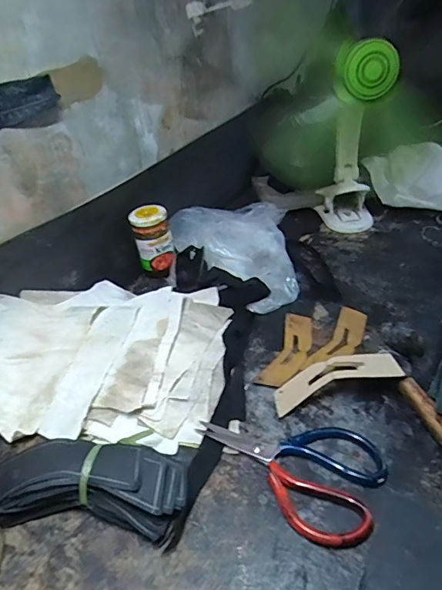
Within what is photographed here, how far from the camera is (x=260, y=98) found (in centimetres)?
94.6

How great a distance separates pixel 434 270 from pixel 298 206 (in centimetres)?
30.6

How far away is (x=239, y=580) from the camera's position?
369 millimetres

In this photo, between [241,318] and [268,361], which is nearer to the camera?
[268,361]

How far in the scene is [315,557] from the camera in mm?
377

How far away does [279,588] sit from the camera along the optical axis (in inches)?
14.22

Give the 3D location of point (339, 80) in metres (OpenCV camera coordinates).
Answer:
(0.167, -0.304, 0.619)

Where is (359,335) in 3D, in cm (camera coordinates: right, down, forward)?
(18.6, 5.4, 58.4)

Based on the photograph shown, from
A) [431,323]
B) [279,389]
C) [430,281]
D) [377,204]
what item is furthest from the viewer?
[377,204]

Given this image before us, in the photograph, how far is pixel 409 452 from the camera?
0.444 m

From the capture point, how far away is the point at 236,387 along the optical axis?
52.8cm

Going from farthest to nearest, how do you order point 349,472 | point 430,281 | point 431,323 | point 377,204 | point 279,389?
1. point 377,204
2. point 430,281
3. point 431,323
4. point 279,389
5. point 349,472

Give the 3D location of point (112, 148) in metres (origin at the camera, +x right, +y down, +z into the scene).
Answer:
(-0.170, -0.231, 0.687)

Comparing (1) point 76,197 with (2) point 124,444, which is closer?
(2) point 124,444

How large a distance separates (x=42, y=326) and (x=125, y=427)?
0.213 meters

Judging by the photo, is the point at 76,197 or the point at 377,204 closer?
the point at 76,197

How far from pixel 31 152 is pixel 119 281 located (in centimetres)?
24.8

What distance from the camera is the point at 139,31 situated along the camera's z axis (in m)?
0.660

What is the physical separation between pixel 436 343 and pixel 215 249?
13.57 inches

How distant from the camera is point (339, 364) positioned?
0.509 metres

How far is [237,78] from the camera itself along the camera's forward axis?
88.0 centimetres

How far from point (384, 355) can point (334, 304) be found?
0.485 feet

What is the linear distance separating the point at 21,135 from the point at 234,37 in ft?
1.610
